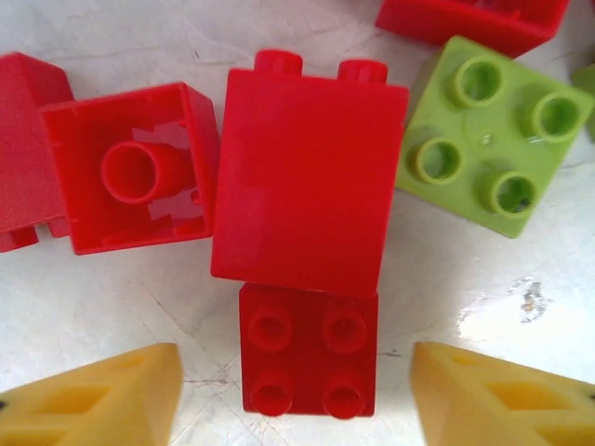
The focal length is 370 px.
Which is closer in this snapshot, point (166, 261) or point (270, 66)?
point (270, 66)

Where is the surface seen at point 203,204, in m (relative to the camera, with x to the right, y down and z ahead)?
(-0.018, -0.004, 0.074)

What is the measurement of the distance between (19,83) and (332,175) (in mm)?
74

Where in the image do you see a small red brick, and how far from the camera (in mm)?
(309,348), 83 mm

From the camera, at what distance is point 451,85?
0.07 meters

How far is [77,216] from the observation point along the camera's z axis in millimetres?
78

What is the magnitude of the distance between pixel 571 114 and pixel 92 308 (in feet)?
0.42

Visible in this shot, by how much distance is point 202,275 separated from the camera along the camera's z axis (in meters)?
0.10

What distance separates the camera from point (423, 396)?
0.09 metres

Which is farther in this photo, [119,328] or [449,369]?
[119,328]

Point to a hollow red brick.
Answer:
[130, 166]

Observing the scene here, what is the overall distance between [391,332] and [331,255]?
47 millimetres

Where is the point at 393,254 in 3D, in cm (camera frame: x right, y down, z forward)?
(2.7, 0.8, 9.8)

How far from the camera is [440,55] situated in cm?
7.3

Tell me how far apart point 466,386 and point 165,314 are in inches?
3.11

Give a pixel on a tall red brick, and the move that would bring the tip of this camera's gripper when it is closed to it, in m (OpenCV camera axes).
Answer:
(307, 180), offset (0.002, -0.043, -0.028)

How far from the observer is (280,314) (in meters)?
0.08

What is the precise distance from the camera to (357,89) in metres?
0.06

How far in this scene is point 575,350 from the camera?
0.324ft
